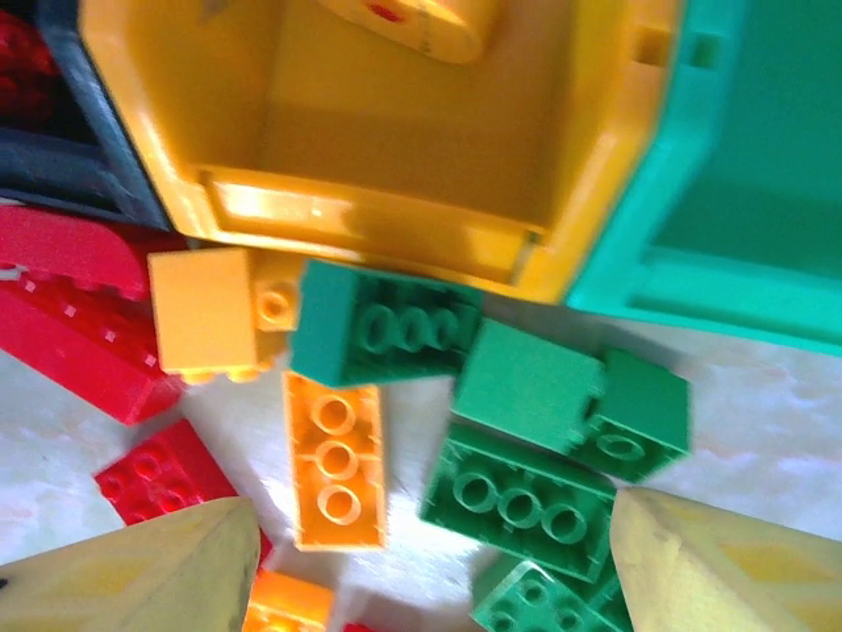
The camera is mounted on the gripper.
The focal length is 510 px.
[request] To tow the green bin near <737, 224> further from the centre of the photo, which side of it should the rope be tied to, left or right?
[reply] right
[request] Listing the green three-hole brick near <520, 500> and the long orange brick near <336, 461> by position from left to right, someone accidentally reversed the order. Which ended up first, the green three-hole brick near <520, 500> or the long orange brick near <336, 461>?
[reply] the green three-hole brick
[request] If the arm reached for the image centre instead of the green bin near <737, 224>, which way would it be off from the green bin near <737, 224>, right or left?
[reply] left
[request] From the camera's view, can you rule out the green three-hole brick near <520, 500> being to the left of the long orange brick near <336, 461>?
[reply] yes
